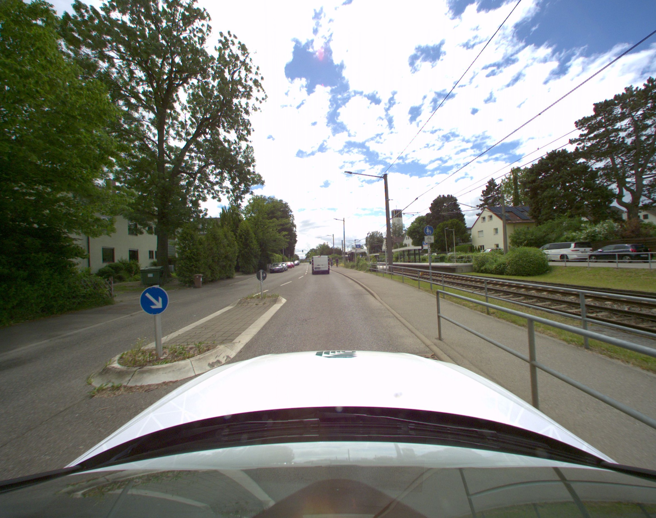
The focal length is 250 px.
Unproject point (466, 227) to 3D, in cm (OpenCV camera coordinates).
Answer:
(3436, -758, 6311)

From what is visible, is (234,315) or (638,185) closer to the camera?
(234,315)

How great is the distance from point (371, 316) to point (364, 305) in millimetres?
1506

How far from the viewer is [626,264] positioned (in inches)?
658

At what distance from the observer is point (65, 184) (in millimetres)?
6689

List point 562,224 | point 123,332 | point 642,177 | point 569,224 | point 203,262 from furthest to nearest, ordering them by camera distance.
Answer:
point 642,177 → point 562,224 → point 569,224 → point 203,262 → point 123,332

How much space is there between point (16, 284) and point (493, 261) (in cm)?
2937

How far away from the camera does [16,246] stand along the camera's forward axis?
7.66 m

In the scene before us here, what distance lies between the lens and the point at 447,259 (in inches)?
1312

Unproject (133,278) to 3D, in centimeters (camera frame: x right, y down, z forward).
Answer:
(-1853, 192, 2283)

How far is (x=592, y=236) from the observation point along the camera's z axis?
80.8ft

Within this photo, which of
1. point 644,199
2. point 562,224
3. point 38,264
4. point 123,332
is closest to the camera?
point 123,332

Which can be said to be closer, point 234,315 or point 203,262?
point 234,315

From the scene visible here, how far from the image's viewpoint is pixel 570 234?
2659cm

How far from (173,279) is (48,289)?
12.6m

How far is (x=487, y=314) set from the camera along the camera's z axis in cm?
614

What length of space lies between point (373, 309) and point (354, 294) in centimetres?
308

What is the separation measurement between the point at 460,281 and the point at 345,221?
94.1ft

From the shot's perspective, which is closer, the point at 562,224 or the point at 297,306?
the point at 297,306

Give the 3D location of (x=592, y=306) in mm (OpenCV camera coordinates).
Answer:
(8580, 1601, 8096)

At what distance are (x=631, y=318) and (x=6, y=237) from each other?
18996 mm

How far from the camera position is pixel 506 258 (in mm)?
21002

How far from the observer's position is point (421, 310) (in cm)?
675
